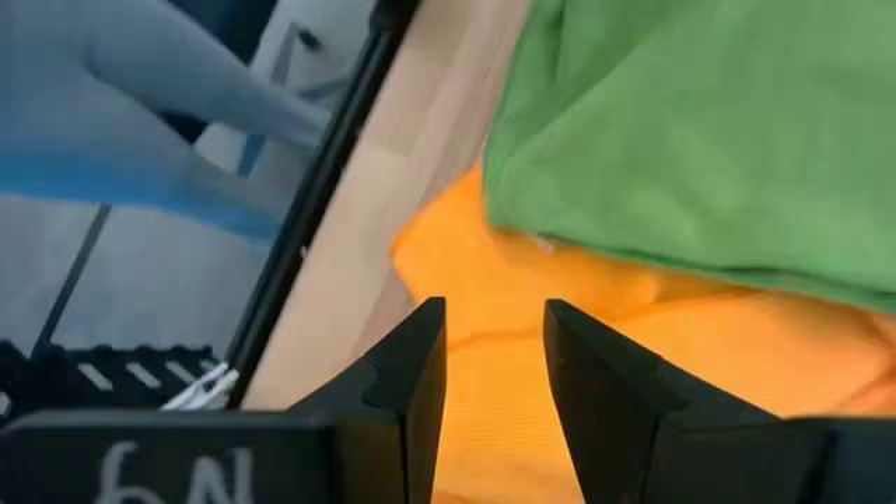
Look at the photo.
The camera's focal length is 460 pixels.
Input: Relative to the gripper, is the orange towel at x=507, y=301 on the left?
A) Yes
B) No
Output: B) No
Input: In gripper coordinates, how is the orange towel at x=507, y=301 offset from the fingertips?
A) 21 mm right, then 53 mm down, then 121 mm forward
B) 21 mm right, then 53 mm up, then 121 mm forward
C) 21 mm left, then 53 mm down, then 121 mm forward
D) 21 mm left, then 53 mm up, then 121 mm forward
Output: A) 21 mm right, then 53 mm down, then 121 mm forward
